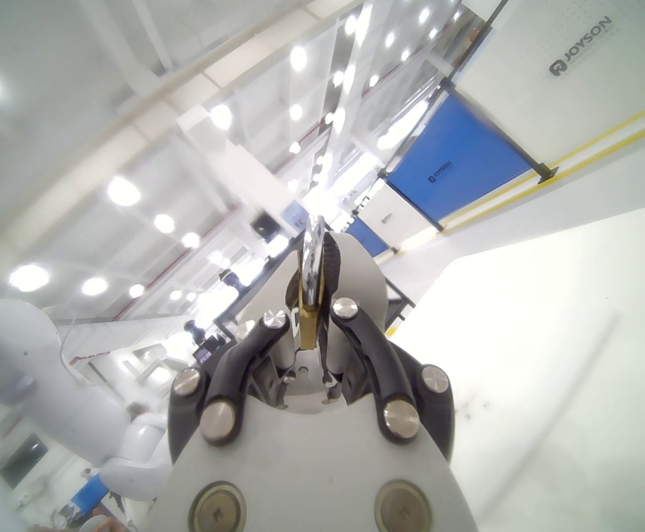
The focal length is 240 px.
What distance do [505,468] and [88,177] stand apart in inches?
127.41

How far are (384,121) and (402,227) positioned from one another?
3440 millimetres

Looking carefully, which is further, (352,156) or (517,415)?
(352,156)

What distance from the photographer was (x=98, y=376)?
4345 millimetres

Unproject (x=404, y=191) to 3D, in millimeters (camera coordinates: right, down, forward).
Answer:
(1116, -827, 3106)

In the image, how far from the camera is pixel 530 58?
1372mm

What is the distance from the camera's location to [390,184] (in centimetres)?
312.9

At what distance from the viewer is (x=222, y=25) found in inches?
100.16

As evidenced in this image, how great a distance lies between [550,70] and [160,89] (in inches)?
130.67

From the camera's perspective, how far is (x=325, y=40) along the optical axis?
3.340m

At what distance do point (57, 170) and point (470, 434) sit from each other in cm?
347.3

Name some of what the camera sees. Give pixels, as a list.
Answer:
- brass padlock (307, 320)

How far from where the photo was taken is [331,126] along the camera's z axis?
16.486ft

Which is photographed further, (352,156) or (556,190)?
(352,156)

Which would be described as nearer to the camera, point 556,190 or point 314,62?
point 556,190

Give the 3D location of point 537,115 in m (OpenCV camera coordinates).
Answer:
(1.560, -0.988, 1.589)

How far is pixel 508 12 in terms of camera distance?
1.279m

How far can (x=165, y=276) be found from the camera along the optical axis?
191.07 inches
